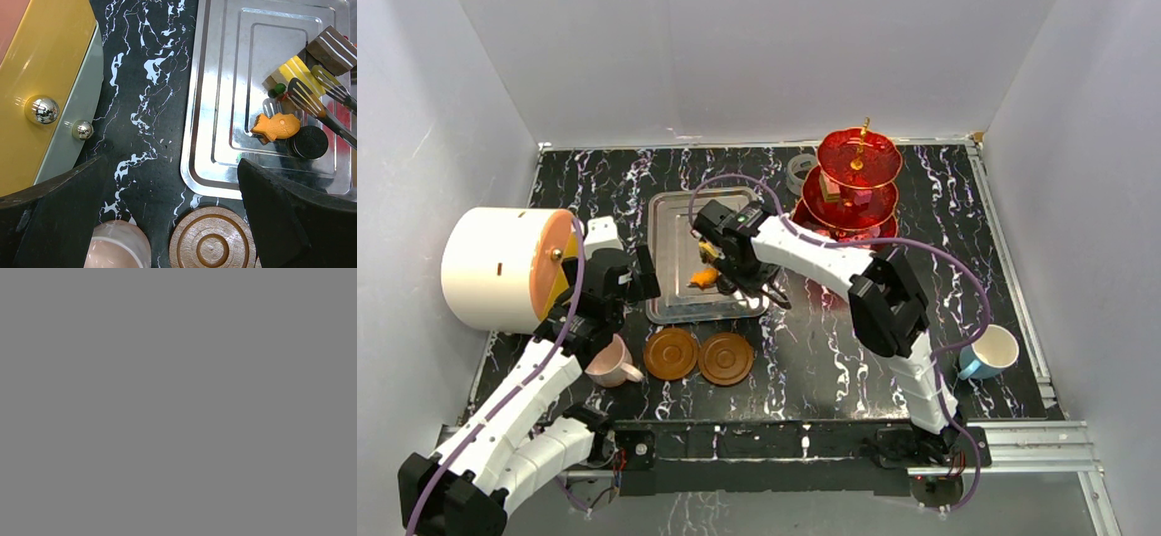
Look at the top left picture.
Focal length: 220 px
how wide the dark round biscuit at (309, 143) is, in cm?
about 5.3 cm
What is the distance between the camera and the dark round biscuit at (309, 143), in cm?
about 29.0 cm
